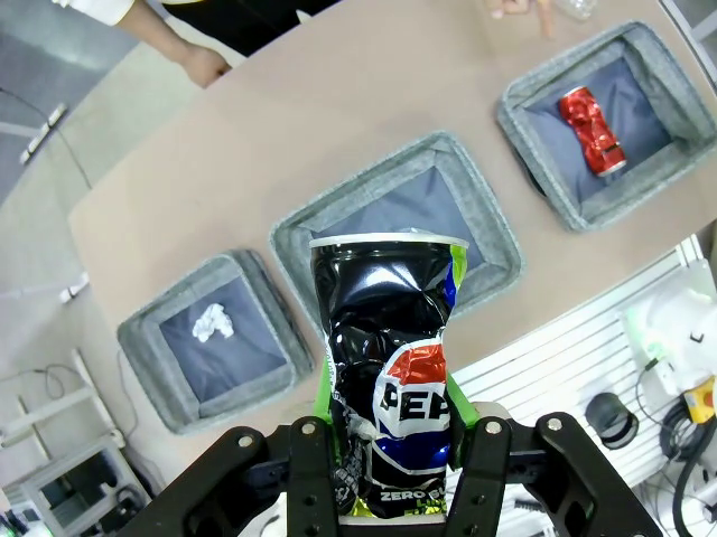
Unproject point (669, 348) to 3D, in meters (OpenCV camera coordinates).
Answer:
(0.537, 0.130, 0.565)

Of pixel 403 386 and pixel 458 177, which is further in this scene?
pixel 458 177

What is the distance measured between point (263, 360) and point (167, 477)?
5.816ft

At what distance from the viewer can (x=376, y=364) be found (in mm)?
111

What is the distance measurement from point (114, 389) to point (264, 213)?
5.994 ft

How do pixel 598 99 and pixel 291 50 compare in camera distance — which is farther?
pixel 291 50

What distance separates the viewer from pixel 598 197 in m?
0.511

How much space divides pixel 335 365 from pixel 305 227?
1.596ft

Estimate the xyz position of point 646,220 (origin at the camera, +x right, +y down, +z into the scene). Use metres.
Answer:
(0.428, -0.081, 0.508)

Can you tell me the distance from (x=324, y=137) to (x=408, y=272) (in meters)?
0.522

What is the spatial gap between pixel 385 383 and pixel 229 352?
59.5 cm

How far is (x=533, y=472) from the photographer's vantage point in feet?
0.321

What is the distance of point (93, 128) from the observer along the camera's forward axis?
5.543 feet

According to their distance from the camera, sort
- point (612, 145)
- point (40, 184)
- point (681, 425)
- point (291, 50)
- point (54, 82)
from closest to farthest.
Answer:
point (612, 145)
point (291, 50)
point (681, 425)
point (54, 82)
point (40, 184)

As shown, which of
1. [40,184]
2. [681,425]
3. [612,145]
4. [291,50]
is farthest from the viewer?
[40,184]

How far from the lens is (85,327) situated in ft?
5.968

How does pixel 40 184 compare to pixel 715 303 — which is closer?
pixel 715 303

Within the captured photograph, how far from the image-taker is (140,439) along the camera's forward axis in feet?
6.001

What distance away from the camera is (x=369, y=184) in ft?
1.849

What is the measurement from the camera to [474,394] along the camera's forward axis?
72.8 cm

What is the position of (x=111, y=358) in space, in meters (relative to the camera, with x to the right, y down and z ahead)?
(-1.312, 0.436, 1.802)

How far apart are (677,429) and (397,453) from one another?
0.879 m

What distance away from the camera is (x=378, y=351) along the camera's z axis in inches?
4.35
